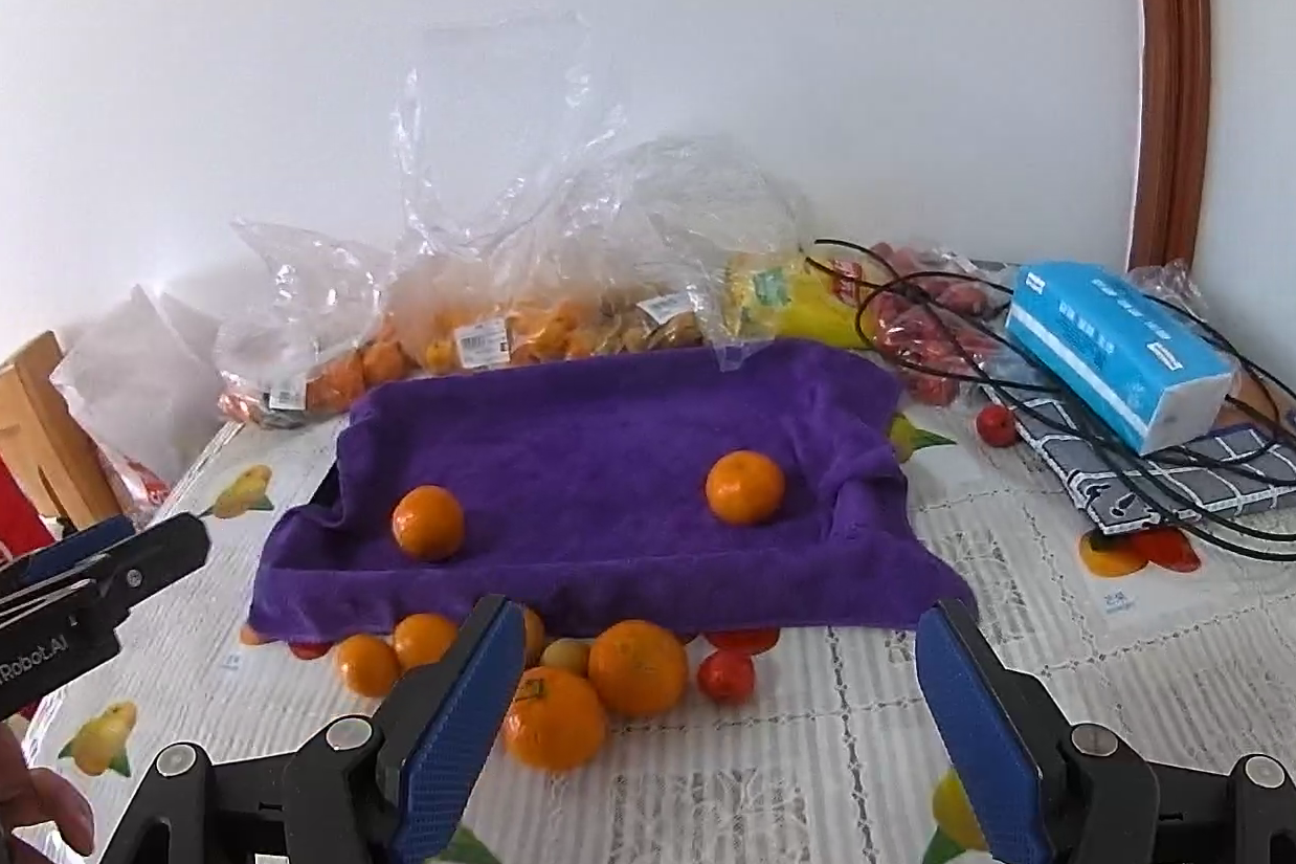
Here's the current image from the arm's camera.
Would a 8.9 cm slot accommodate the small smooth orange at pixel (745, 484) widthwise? Yes.
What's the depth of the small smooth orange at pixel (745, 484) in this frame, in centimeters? 33.4 cm.
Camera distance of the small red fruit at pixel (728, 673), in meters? 0.255 m.
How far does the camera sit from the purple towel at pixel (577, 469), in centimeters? 40.2 cm.
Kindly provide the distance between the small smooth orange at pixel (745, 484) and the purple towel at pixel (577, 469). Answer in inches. 4.9 in.
